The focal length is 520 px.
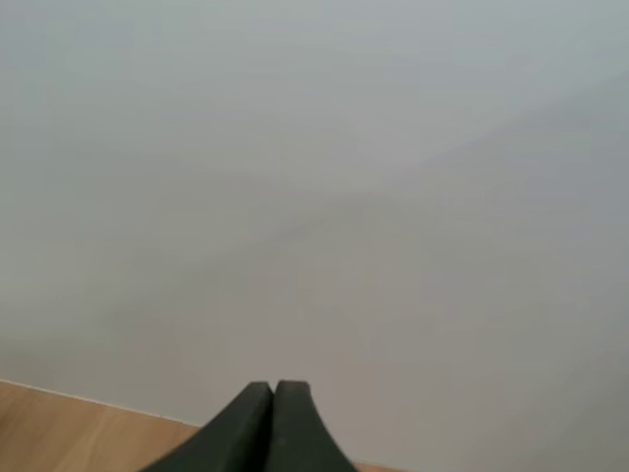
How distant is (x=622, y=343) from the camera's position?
0.492 m

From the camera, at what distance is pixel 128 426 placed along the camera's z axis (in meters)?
0.566

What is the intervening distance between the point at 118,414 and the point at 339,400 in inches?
9.79

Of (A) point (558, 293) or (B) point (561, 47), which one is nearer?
(B) point (561, 47)

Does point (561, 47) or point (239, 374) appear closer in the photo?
point (561, 47)

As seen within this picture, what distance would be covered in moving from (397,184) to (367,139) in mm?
49

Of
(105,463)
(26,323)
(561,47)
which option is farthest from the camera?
(26,323)

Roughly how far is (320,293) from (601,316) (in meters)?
0.273

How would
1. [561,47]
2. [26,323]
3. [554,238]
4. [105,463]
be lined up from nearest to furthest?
[561,47], [554,238], [105,463], [26,323]

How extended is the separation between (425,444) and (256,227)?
301 mm

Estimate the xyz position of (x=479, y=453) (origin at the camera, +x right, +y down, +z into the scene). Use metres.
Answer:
(0.181, 0.240, 0.554)

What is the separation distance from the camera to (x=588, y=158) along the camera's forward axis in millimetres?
441

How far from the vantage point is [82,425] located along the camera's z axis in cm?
55.8

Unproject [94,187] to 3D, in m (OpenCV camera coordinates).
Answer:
(-0.208, -0.045, 0.504)

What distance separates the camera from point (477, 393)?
1.735 feet

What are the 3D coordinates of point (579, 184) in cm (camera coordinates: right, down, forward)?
(23.4, -4.5, 44.9)

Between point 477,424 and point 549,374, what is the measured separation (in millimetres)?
93

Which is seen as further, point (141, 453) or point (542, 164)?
point (141, 453)

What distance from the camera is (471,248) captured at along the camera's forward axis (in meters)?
0.478

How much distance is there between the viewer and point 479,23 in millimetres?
416

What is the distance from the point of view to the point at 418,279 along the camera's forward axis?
0.495 metres

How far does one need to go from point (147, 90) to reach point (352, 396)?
1.182ft

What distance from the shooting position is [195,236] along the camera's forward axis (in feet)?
1.669
